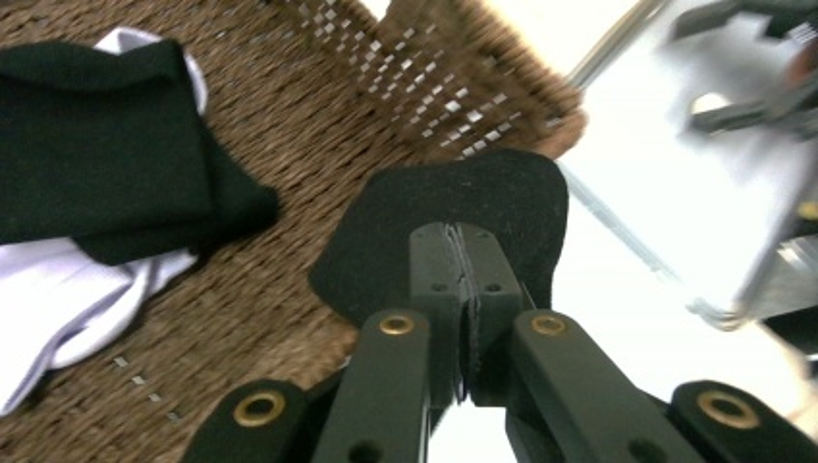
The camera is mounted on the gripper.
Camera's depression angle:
71°
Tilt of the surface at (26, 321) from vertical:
81°
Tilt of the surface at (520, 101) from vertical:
0°
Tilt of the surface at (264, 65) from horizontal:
1°
